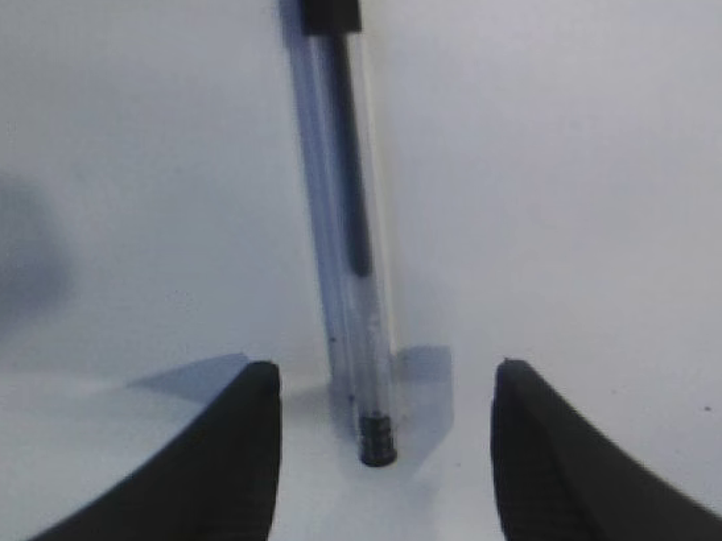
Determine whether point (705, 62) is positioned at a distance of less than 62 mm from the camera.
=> No
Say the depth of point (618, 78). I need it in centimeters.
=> About 12.5 cm
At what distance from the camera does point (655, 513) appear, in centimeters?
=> About 7.3 cm
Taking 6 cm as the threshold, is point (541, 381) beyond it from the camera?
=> Yes
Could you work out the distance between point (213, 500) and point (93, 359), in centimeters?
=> About 5.5 cm
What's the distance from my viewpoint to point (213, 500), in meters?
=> About 0.078 m
